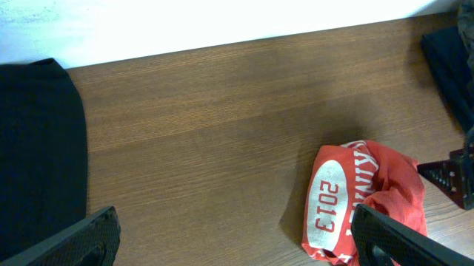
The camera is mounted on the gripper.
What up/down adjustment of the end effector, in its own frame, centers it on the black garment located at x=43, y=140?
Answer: down: 9.8 cm
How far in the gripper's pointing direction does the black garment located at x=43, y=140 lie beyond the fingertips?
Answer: 25.1 cm
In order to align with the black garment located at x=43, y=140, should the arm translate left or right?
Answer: left
